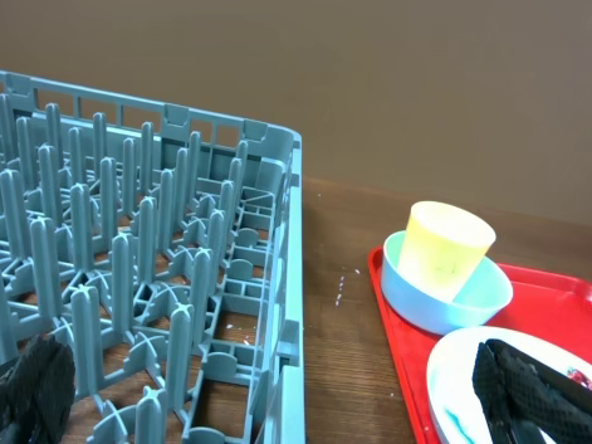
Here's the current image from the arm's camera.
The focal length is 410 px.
Splitting the image down the middle and listing items per half, on which half's list, left or right, does the pale round plate @ (459, 420) appear?
[A] left
[B] right
B
Which direction in the camera image, right or left, would you advise sending the gripper so it ends up farther from the yellow cup?
[A] right
[B] left
B
If the image were rotated by two quarter turns, would the yellow cup sit on the right or left?
[A] right
[B] left
B
If the photo were mistakenly rotated 180 degrees and then flipped top-to-bottom, which side of centre would the pale round plate @ (459, 420) be on, right or left?
[A] left
[B] right
A
